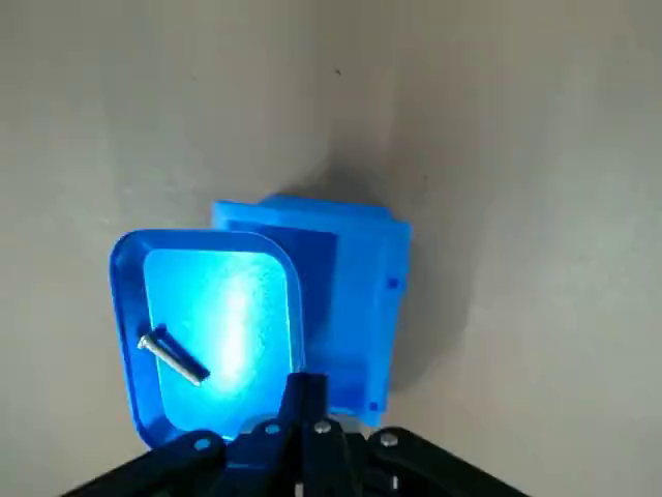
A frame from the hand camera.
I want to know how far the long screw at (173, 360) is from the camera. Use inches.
8 inches.
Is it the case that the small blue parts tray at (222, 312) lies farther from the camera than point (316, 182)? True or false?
false
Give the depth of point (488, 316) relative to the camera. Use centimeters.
Looks like 31 centimeters.
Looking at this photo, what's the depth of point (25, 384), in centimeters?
That's 41 centimeters.
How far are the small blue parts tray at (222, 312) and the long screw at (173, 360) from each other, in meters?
Estimated: 0.04 meters.
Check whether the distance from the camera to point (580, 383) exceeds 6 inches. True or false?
true
